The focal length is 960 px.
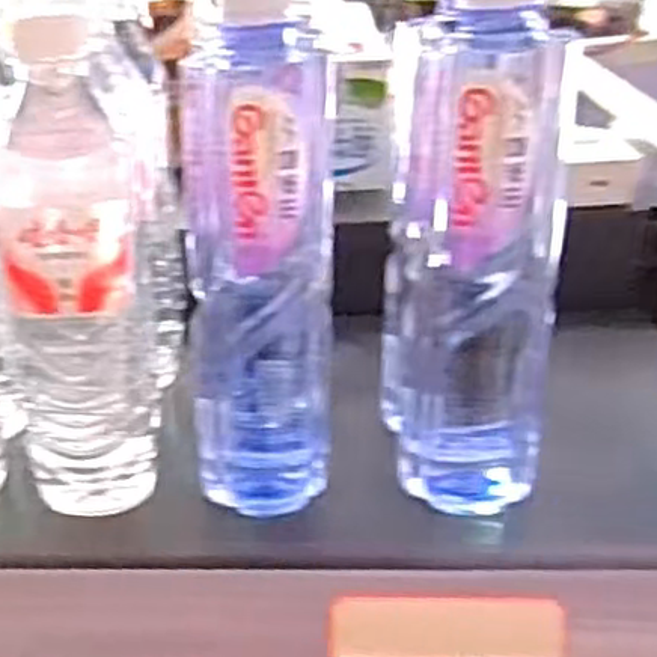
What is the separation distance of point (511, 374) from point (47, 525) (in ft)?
0.763

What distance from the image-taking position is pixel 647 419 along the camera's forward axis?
1.888ft

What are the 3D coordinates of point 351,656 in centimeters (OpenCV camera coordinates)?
(1.0, 14.0, 40.6)

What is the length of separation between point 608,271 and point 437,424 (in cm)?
27.9

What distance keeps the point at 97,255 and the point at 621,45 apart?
68.5cm

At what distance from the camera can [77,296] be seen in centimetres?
40.9

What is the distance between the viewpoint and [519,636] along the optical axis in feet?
1.345

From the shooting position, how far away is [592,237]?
691 millimetres

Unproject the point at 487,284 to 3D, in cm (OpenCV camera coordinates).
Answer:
(6.6, -1.7, 43.4)

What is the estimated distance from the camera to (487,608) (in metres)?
0.413

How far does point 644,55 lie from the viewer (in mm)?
946

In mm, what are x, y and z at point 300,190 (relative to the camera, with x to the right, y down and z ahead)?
(-13, -55, 402)

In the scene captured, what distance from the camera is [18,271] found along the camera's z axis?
40.3cm

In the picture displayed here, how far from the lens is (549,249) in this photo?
1.418 feet

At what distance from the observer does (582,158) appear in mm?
682

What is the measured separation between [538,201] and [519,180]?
2.2 centimetres
